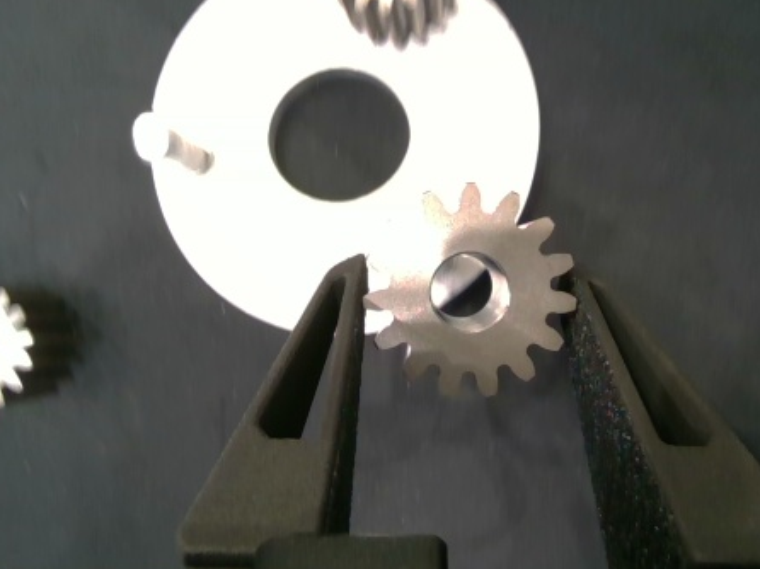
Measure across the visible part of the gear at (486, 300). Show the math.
Real size ≈ 3.6 cm
Edges: (403, 252), (561, 343)
Apparent size = √((561 − 403)² + (343 − 252)²) = 182 px
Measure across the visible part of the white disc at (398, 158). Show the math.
Real size ≈ 11.2 cm
Edges: (213, 158), (535, 158)
Apparent size = 535 − 213 = 322 px
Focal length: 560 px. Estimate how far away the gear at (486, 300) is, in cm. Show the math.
Distance = focal length × real size ÷ apparent size = 560 × 3.6 ÷ 182 = 11.1 cm
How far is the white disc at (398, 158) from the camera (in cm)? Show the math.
Distance = focal length × real size ÷ apparent size = 560 × 11.2 ÷ 322 = 19.5 cm
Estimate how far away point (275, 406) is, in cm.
8.2
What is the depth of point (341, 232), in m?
0.19
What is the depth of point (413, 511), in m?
0.20
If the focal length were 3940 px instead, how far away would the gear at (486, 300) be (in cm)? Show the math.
Distance = focal length × real size ÷ apparent size = 3940 × 3.6 ÷ 182 = 77.9 cm
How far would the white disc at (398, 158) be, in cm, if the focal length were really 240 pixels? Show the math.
Distance = focal length × real size ÷ apparent size = 240 × 11.2 ÷ 322 = 8.3 cm
